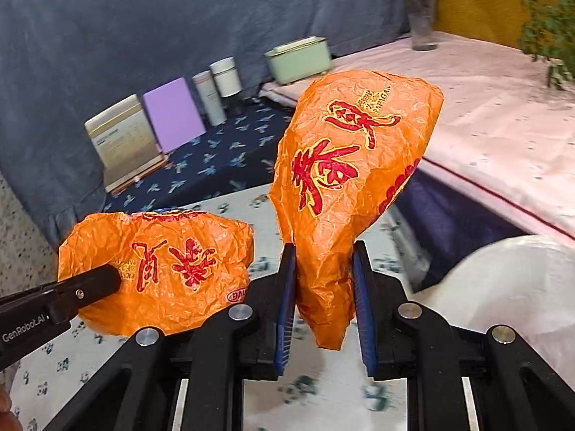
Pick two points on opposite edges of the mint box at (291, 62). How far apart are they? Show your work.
Physical size ≈ 19.4 cm
Edges: (269, 69), (329, 51)
Size in the image = √((329 − 269)² + (69 − 51)²) = 63 px
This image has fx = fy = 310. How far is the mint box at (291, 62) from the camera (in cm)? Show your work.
Depth = focal length × physical size / size in the image = 310 × 19.4 / 63 = 95.5 cm
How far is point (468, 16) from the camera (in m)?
0.93
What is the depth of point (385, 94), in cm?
14.6
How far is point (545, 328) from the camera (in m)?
0.31
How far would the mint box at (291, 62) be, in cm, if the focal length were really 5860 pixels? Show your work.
Depth = focal length × physical size / size in the image = 5860 × 19.4 / 63 = 1804.5 cm
